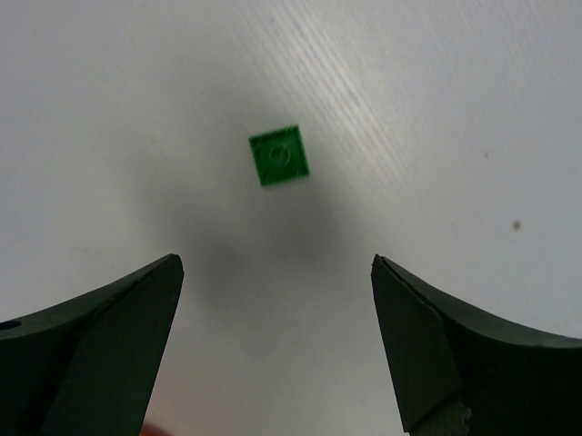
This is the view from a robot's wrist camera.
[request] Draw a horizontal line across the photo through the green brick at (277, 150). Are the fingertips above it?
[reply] No.
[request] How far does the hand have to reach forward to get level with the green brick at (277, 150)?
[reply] The axial distance from the jaws to the green brick at (277, 150) is 9.0 cm.
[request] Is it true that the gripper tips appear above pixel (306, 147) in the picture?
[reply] No.
